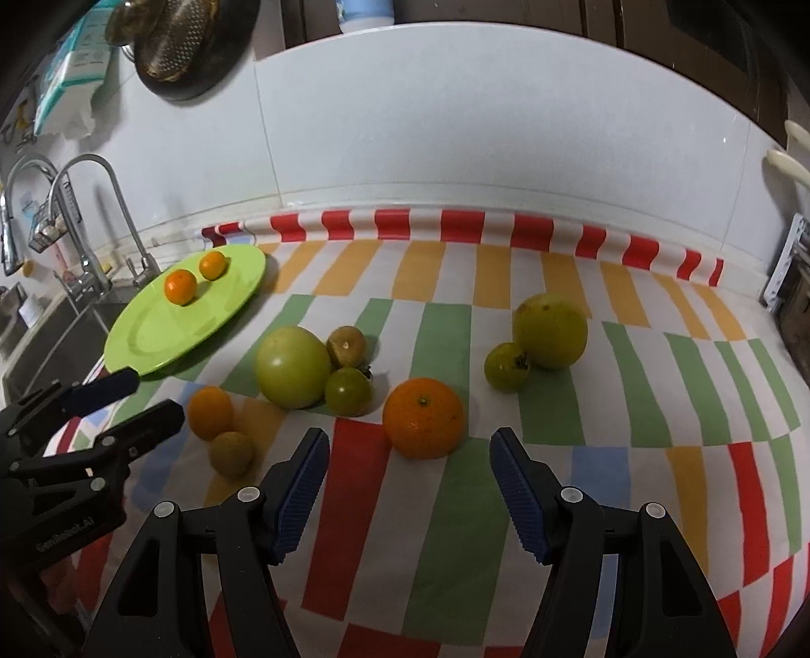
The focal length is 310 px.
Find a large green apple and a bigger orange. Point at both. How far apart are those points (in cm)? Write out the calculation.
Large green apple: pixel (292, 367), depth: about 16.4 cm
Bigger orange: pixel (423, 418), depth: about 14.1 cm
Difference in the image plane: about 7.4 cm
Depth difference = 16.4 - 14.1 = 2.3 cm
Straight-line distance = sqrt(difference in the image plane^2 + depth difference^2) = sqrt(7.4^2 + 2.3^2) = 7.7 cm
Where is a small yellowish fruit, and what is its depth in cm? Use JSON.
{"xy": [232, 452], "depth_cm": 14.4}
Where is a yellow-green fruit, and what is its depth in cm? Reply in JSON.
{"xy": [550, 330], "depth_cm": 16.6}
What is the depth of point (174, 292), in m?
0.258
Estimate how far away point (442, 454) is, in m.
0.148
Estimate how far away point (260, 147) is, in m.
0.292
